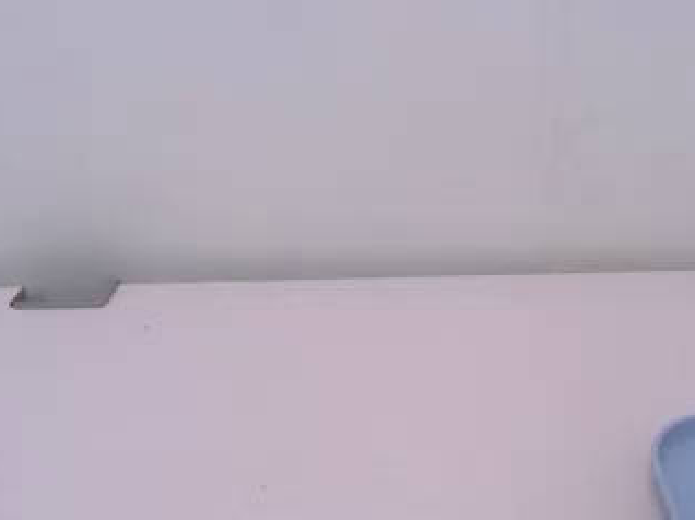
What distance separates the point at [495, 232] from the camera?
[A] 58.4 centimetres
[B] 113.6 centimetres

A

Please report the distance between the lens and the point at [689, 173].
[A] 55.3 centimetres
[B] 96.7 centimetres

A

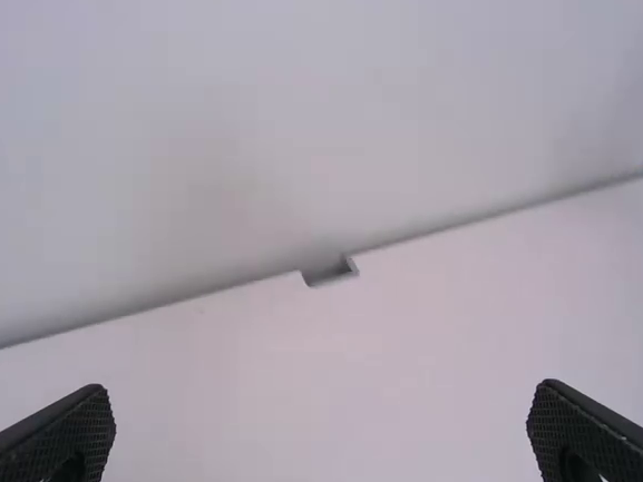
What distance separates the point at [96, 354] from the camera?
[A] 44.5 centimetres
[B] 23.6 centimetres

A

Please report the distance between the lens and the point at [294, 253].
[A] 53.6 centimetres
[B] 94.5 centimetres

A

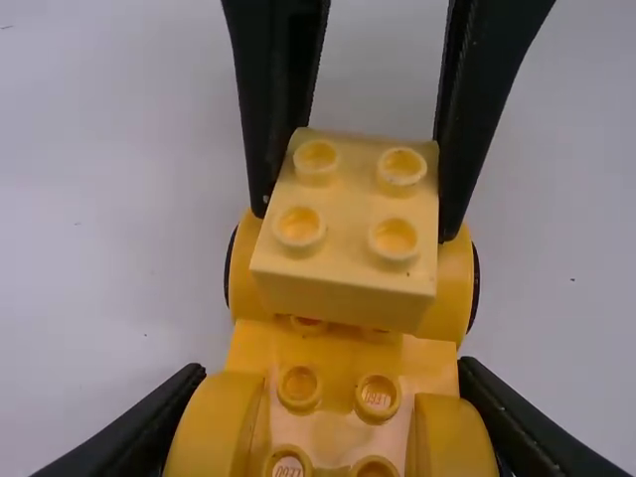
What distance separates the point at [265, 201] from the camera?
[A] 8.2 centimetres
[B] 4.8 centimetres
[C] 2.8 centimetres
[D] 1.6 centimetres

A

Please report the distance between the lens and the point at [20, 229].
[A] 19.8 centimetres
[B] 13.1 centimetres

B

